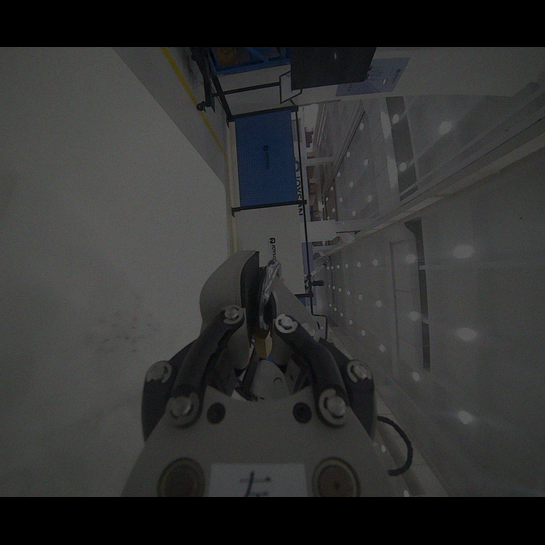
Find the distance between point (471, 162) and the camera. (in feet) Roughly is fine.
The depth is 10ft.
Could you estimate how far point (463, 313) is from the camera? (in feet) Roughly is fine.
Roughly 12ft from the viewpoint.
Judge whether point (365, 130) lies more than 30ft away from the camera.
Nope.
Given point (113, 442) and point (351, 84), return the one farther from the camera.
Point (351, 84), it's more distant.
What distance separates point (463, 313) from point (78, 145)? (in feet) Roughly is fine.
My estimate is 17ft.
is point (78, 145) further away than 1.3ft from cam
Nope.
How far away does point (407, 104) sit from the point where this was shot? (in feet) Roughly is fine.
I'd estimate 13ft.
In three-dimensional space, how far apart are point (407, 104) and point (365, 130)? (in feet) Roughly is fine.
About 4ft.
